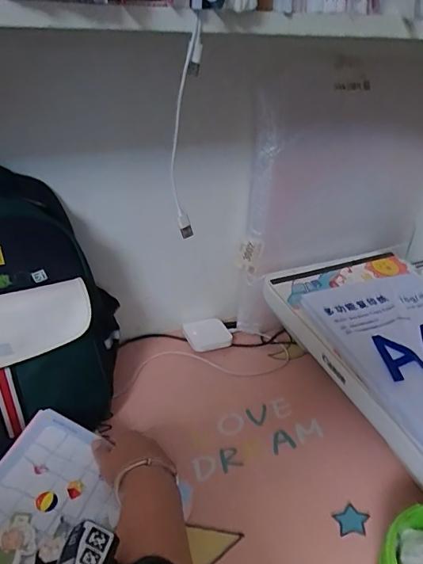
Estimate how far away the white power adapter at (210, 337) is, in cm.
80.0
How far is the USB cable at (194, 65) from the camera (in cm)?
43.2
